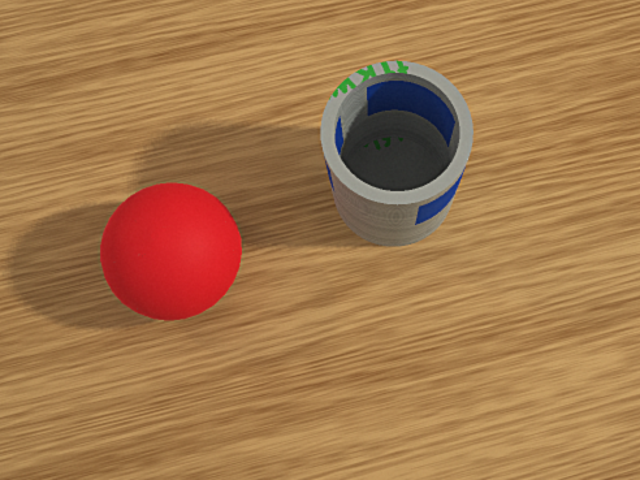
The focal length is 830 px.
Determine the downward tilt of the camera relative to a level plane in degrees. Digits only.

77

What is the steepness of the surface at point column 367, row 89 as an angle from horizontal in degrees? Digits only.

89

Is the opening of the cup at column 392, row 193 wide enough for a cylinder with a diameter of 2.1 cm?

yep

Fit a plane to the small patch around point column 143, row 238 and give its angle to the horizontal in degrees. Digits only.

9

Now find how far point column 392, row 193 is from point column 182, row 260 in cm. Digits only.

8.2

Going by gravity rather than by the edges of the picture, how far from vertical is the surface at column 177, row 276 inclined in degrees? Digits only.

53

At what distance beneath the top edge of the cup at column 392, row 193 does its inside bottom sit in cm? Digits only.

6.9

